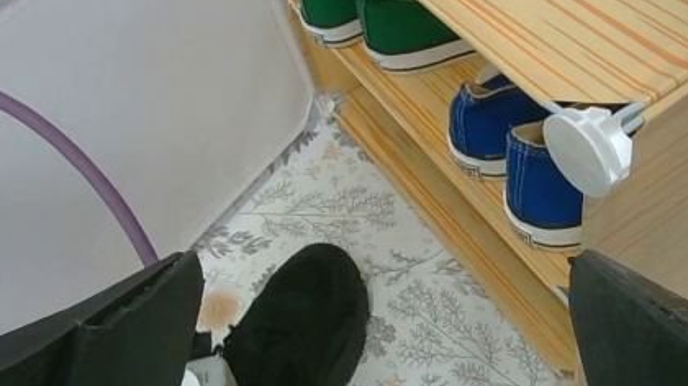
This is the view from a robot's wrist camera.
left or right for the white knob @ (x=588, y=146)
Right.
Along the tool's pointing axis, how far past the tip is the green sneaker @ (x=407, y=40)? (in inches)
12.9 inches.
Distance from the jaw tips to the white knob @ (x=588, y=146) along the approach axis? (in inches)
2.9 inches.
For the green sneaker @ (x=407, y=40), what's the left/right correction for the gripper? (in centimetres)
Right by 1.6 centimetres.
